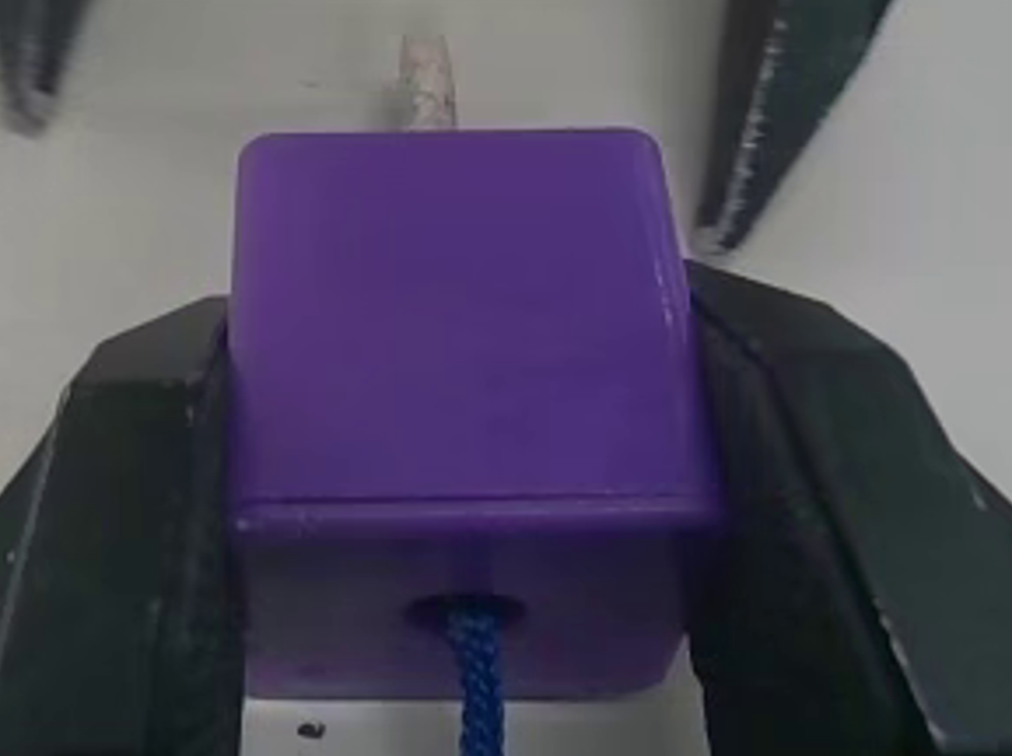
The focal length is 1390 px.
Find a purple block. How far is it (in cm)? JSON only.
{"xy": [470, 414], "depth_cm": 8.1}
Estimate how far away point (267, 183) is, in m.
0.10
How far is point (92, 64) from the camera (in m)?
0.13
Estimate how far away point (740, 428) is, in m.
0.08
